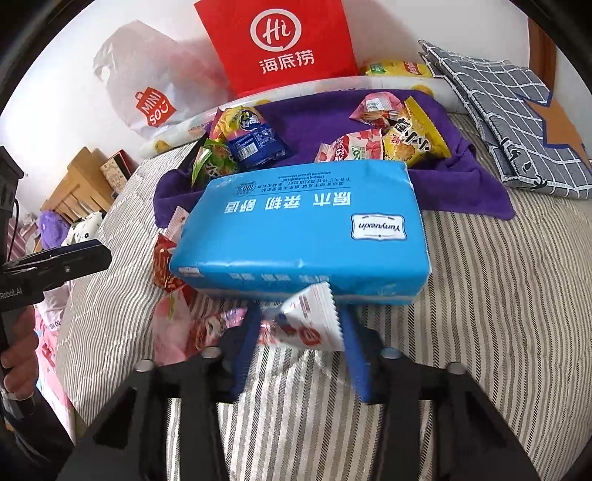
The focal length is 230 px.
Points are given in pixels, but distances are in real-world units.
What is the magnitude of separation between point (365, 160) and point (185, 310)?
0.547 feet

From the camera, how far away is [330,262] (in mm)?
105

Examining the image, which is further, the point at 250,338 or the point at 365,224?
the point at 365,224

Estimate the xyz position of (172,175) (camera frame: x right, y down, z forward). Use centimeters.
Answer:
(-15.9, -9.3, 24.1)

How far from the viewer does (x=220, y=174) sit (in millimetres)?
226

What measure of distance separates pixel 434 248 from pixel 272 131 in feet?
0.690

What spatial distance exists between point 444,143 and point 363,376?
0.206 metres

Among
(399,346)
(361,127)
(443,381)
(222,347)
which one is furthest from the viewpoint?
(361,127)

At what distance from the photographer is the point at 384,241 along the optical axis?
0.336 feet

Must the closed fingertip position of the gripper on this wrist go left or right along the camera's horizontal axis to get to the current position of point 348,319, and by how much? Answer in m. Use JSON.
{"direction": "right", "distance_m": 0.022}

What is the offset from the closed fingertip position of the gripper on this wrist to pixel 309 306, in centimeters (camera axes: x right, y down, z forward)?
(0.3, -1.1, -2.6)

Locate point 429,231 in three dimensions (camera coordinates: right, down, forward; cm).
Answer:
(10.3, -1.5, 16.1)

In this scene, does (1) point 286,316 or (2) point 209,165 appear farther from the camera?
(2) point 209,165

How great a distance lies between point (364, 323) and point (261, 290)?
2.71 inches

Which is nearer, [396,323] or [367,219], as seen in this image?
[367,219]

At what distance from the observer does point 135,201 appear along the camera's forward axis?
1.090ft

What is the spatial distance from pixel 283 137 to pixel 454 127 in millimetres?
214

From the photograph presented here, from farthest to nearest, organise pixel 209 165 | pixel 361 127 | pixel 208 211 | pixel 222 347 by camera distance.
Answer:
pixel 361 127 > pixel 209 165 > pixel 208 211 > pixel 222 347

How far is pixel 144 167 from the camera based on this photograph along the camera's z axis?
0.406m

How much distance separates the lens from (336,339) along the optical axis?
0.101 metres

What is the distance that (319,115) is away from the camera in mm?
290

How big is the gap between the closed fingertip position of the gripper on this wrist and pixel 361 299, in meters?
0.036

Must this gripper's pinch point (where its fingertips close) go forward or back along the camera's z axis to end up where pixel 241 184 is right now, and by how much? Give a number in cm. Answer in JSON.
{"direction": "forward", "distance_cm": 2.1}

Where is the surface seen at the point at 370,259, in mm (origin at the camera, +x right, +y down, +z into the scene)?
(32, 4, 101)

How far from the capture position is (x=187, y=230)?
0.142 metres

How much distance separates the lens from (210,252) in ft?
0.415

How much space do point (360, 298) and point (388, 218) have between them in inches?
1.96
